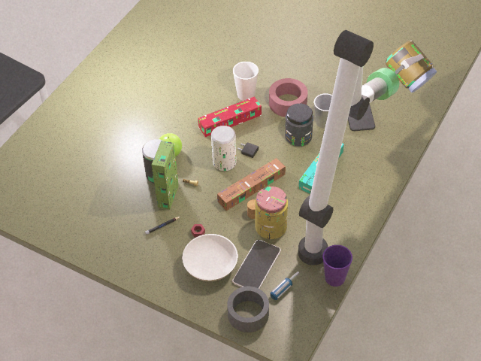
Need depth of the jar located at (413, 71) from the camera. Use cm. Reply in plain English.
It's 221 centimeters away.
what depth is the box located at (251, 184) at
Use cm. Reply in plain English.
About 238 centimeters.
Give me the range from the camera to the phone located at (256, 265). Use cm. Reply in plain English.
225 centimeters or so.
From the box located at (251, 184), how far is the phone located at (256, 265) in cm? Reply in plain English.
About 24 centimeters apart.
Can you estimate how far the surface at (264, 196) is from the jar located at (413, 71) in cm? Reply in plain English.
49 centimeters
